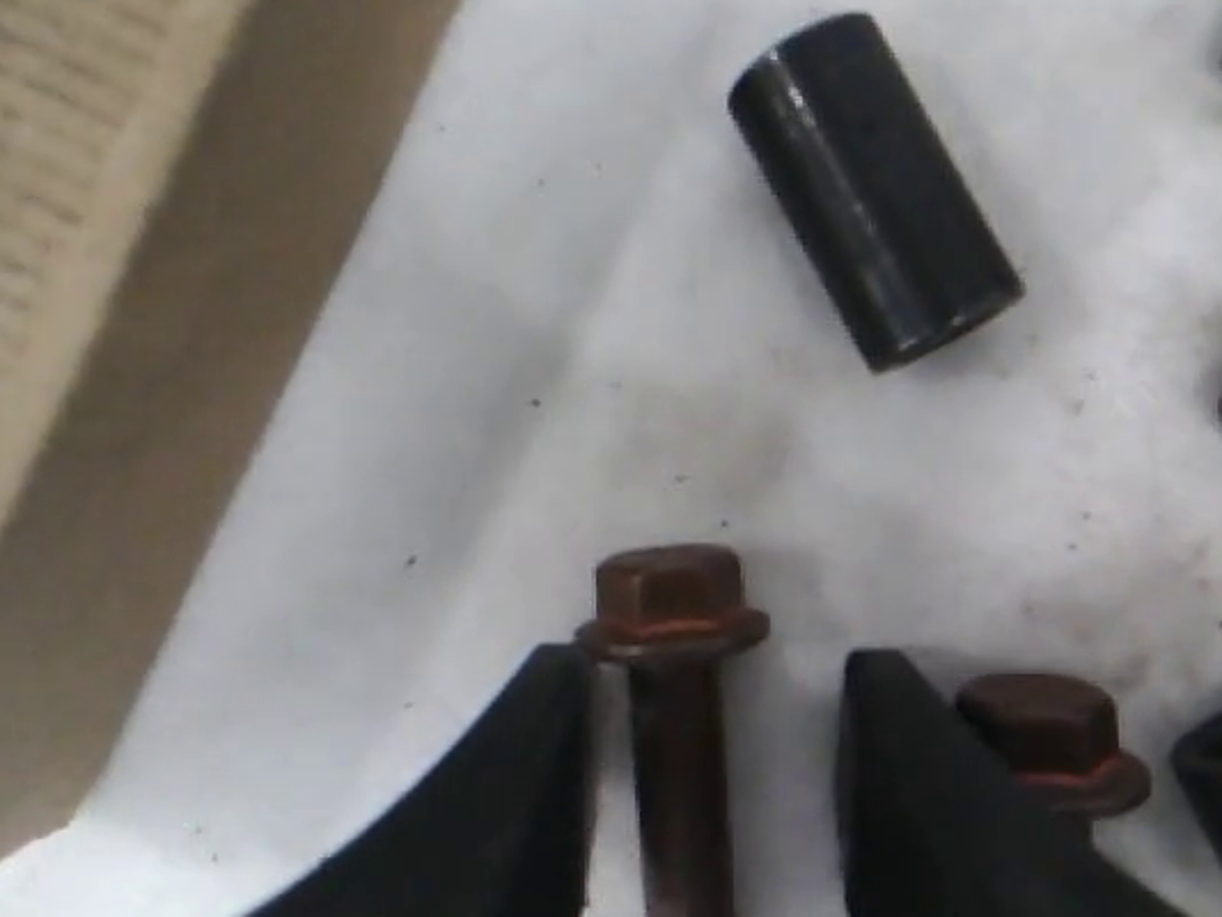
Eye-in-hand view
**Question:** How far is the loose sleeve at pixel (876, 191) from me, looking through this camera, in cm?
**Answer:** Close to 11.3 cm.

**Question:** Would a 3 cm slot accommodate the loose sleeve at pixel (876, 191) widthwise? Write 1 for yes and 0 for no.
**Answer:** 1

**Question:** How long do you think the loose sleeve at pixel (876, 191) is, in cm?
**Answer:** About 3.5 cm.

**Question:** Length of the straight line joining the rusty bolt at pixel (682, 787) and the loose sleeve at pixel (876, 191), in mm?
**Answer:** About 62 mm apart.

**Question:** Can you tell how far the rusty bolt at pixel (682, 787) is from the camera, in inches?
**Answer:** 4.4 in from the camera.

